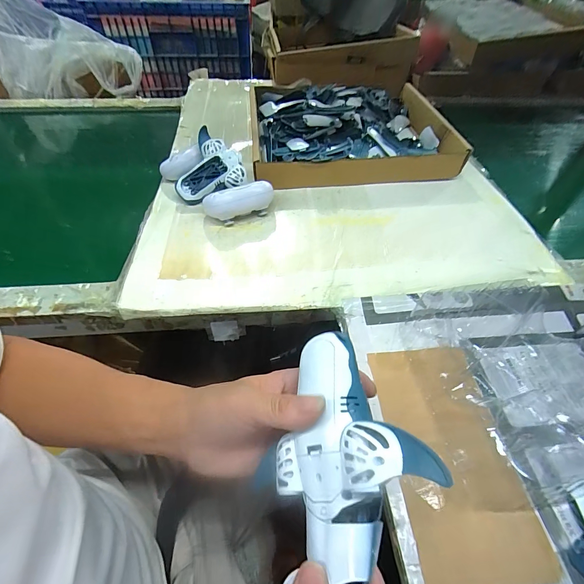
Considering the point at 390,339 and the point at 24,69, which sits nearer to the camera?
the point at 390,339

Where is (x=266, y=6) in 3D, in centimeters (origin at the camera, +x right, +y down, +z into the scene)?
(-13.8, -155.4, 179.7)

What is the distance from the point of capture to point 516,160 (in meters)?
0.711

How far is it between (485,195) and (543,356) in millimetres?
317

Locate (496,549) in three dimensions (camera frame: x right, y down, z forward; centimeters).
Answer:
(16.8, 21.2, 27.1)

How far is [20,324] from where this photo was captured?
420 mm

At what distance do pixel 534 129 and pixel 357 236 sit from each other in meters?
0.646

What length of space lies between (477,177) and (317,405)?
0.596 metres

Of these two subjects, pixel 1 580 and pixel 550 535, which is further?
pixel 550 535

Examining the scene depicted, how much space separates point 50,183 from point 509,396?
2.667 feet

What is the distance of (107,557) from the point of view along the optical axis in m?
0.248

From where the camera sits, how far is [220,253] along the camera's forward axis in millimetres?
482

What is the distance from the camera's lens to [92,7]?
135.2cm

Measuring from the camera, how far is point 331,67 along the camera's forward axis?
88.8cm

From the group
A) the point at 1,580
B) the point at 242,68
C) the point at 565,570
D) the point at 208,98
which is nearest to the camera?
the point at 1,580

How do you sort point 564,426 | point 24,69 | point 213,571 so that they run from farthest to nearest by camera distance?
point 24,69 → point 213,571 → point 564,426

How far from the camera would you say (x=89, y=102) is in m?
0.858

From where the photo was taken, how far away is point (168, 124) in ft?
2.782

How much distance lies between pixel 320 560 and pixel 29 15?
1458 mm

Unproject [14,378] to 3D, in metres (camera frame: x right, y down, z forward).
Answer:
(-0.248, 0.077, 0.295)

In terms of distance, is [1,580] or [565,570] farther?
[565,570]

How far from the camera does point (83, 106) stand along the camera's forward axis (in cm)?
85.4

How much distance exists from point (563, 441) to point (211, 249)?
1.542 feet
